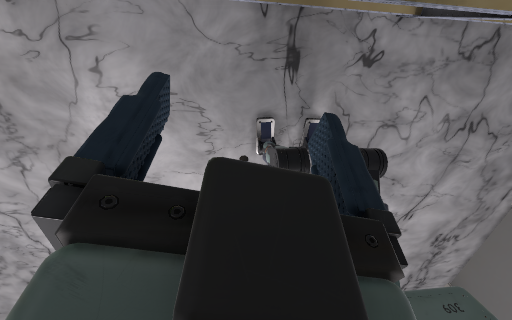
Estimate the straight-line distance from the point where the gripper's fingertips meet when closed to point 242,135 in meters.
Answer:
0.840

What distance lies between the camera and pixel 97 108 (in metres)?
0.864

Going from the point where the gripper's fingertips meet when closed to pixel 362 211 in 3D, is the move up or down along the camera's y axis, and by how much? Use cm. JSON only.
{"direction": "down", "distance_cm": 5.2}

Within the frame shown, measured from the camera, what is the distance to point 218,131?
96.9 cm

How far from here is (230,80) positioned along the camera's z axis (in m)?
0.872

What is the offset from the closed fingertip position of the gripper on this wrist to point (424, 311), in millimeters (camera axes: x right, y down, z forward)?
(290, 286, 252)

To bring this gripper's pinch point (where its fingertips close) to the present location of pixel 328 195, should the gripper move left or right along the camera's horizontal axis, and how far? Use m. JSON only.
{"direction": "right", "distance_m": 0.023}

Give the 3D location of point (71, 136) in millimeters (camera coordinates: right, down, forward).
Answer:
(-691, -88, 905)

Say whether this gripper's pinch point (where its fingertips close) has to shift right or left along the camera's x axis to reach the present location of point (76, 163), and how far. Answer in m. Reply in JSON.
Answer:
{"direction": "left", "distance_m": 0.053}

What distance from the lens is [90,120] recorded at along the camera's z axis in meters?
0.883

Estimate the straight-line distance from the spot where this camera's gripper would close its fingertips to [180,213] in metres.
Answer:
0.100

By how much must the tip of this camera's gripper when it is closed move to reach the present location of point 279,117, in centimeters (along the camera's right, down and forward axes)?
(10.0, -14.0, 81.5)

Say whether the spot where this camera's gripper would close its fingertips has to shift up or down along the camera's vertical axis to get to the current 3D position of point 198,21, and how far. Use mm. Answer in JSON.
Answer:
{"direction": "up", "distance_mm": 408}

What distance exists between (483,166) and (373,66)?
90.4 centimetres

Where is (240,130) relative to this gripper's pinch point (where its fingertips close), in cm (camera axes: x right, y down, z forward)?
(-5.7, -8.9, 82.3)

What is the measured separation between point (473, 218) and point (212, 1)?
1842 millimetres

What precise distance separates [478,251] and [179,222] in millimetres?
2286

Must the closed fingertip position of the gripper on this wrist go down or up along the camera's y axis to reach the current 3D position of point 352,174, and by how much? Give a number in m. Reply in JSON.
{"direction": "down", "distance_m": 0.037}

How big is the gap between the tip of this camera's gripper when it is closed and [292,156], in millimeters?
432

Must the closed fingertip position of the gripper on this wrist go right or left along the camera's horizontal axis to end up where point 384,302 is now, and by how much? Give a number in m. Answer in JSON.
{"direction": "right", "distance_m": 0.040}
